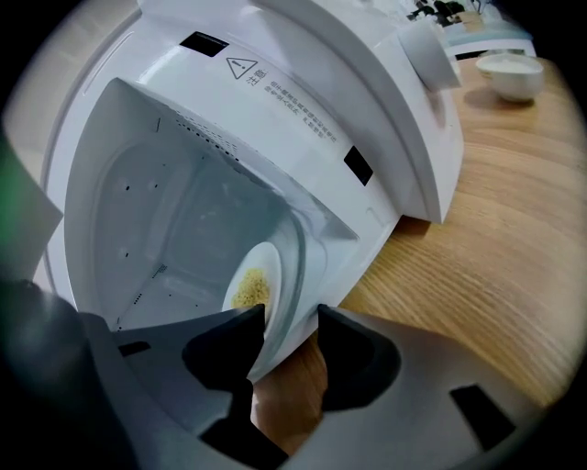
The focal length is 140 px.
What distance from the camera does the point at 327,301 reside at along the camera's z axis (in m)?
0.11

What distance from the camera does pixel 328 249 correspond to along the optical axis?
10.3 cm

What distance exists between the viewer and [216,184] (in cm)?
25.2

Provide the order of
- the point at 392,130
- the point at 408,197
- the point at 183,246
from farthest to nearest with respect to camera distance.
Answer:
the point at 183,246 > the point at 408,197 > the point at 392,130

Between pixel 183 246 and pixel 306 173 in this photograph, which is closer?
pixel 306 173

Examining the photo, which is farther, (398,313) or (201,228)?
(201,228)

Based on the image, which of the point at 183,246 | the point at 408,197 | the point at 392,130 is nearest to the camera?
the point at 392,130

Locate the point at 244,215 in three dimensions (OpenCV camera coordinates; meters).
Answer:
(-0.106, -0.052, 0.294)

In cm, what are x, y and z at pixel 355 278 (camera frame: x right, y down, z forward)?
(5.0, 3.1, 10.2)

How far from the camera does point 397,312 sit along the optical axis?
0.275 feet

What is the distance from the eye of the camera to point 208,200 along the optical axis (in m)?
0.26

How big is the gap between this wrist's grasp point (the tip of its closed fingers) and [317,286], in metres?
0.03

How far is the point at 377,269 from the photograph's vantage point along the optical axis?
11.4 cm

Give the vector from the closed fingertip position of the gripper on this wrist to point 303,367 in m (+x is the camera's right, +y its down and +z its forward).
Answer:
(0.018, 0.085, 0.011)

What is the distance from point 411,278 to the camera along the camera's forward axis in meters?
0.09

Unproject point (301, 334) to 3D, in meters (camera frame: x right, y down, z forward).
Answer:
(0.008, 0.088, 0.113)

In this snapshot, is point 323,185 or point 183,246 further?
point 183,246

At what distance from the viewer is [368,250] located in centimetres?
9.5

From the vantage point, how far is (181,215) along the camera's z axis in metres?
0.24

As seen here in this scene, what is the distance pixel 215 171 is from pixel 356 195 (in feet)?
0.90

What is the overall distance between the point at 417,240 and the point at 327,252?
8.0cm

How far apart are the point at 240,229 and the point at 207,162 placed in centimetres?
15.6

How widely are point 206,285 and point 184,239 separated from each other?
0.431 ft

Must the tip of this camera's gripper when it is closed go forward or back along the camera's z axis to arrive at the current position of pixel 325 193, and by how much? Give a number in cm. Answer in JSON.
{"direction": "back", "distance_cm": 4.0}

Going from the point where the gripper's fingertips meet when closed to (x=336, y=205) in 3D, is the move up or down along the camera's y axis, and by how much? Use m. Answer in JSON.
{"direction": "up", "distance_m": 0.071}

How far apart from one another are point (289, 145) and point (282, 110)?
16mm

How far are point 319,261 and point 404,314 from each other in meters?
0.08
